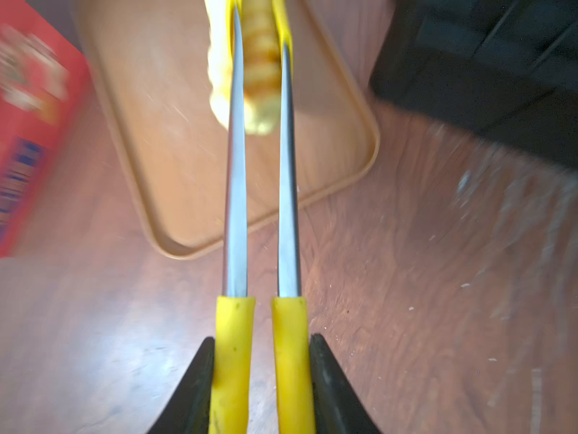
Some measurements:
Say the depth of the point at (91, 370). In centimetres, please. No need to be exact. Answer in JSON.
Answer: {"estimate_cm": 21}
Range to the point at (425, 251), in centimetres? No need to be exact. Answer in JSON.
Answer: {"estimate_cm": 22}
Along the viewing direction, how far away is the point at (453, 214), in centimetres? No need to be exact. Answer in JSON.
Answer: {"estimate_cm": 22}
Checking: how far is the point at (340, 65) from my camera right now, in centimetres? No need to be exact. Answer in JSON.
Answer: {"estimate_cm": 23}
